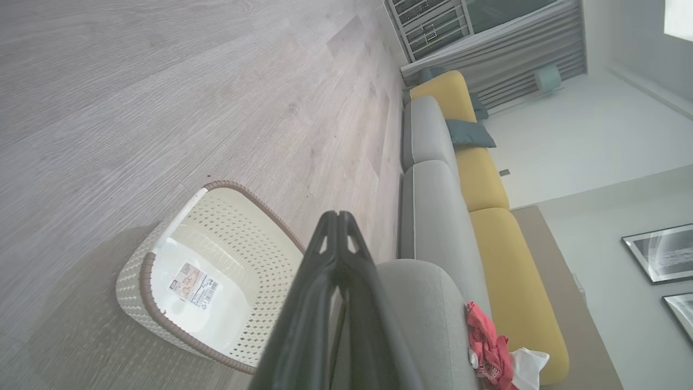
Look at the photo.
Depth-wise, of the spot at pixel (622, 55) and the spot at pixel (183, 314), the nearer is the spot at pixel (183, 314).
The spot at pixel (121, 184) has a depth from the camera of 43.4 centimetres.
The distance from the camera to the spot at pixel (222, 270) comes out to 53.4 centimetres.
The real-world distance between the spot at pixel (222, 270) and the spot at pixel (557, 362) is approximately 170.4 centimetres.
In the real scene, the spot at pixel (121, 184) and the spot at pixel (183, 314) are separated by 24.3 centimetres, point to point.
The actual distance between the spot at pixel (59, 322) and the spot at pixel (56, 43) is close to 43.0 centimetres.
The spot at pixel (59, 322) lies at roughly 31.9 centimetres from the camera.
